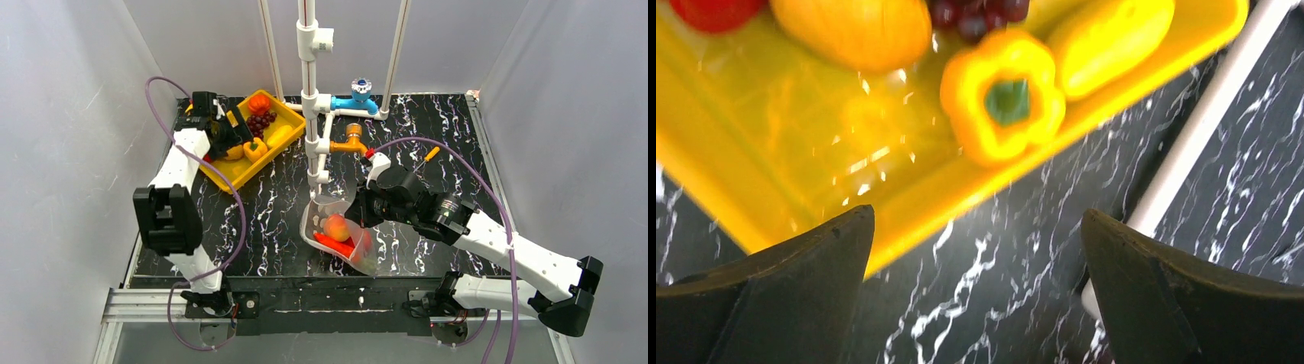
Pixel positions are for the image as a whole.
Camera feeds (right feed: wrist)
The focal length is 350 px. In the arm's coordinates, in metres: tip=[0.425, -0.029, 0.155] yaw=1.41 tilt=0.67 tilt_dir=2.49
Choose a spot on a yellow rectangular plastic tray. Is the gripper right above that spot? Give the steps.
Yellow rectangular plastic tray: pixel (766, 178)
Going straight down, the gripper lands at: (918, 148)
Offset right in the image ≈ -0.104 m
Offset up in the image ≈ -0.012 m
Image right, in the arm's axes = (cos(yaw), sin(yaw)) = (cos(1.41), sin(1.41)) = (0.160, 0.987)
Image up, in the arm's axes = (-sin(yaw), cos(yaw)) = (-0.987, 0.160)
Move = offset right · image right + offset up · image up = -0.104 · (0.160, 0.987) + (-0.012) · (-0.987, 0.160) = (-0.005, -0.105) m
Goal = tip + move = (0.425, -0.029) + (-0.005, -0.105) = (0.420, -0.134) m
Distance to move = √((-0.005)² + (-0.105)²) = 0.105 m
Lined up (within 0.02 m)? 0.105 ≥ 0.02, so no
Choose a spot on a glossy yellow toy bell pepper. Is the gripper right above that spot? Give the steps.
Glossy yellow toy bell pepper: pixel (1001, 96)
Going straight down, the gripper lands at: (918, 148)
Offset right in the image ≈ 0.033 m
Offset up in the image ≈ 0.044 m
Image right, in the arm's axes = (cos(yaw), sin(yaw)) = (cos(1.41), sin(1.41)) = (0.160, 0.987)
Image up, in the arm's axes = (-sin(yaw), cos(yaw)) = (-0.987, 0.160)
Move = offset right · image right + offset up · image up = 0.033 · (0.160, 0.987) + 0.044 · (-0.987, 0.160) = (-0.038, 0.040) m
Goal = tip + move = (0.425, -0.029) + (-0.038, 0.040) = (0.387, 0.011) m
Distance to move = √((-0.038)² + 0.040²) = 0.055 m
Lined up (within 0.02 m)? 0.055 ≥ 0.02, so no
